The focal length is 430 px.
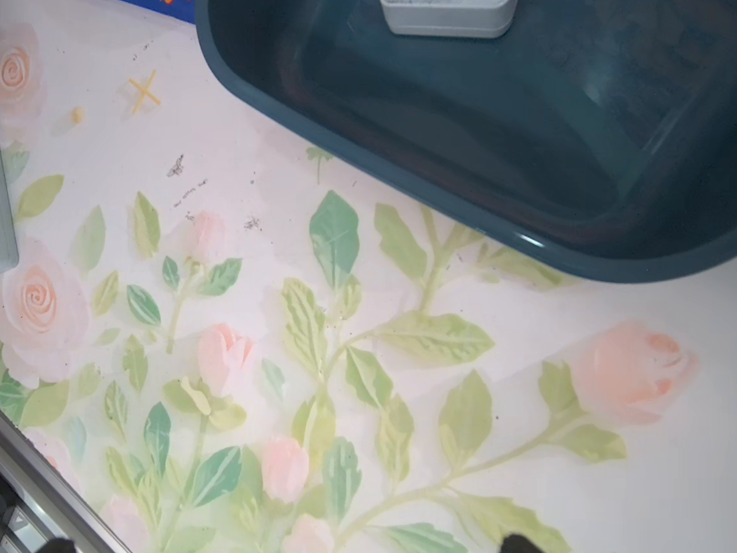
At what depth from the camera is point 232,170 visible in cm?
27.6

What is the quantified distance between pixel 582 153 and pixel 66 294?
0.346 metres

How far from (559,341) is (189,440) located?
231 mm

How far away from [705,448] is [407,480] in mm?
136

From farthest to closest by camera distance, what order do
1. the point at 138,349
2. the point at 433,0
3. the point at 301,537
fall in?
the point at 138,349, the point at 301,537, the point at 433,0

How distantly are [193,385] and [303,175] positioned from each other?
14.9 centimetres

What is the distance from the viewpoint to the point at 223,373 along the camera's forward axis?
0.894ft

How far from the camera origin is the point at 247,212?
27.3 cm

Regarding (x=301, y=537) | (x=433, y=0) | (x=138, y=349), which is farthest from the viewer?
(x=138, y=349)

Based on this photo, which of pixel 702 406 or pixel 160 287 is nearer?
pixel 702 406

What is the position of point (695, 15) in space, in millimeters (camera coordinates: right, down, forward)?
(141, -108, 234)

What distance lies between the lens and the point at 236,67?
0.689ft

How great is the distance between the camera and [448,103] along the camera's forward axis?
251 mm

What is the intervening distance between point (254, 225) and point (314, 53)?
0.103m

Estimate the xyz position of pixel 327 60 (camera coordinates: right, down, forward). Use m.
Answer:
(-0.027, -0.120, 0.266)

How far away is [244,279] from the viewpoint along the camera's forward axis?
0.892ft

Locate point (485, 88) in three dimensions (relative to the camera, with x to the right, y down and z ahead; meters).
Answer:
(0.057, -0.091, 0.248)

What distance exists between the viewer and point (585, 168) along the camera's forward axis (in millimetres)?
239

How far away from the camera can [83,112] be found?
301 mm

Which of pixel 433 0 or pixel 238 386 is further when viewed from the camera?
pixel 238 386

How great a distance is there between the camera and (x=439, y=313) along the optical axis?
0.251m

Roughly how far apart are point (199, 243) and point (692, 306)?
0.266 metres
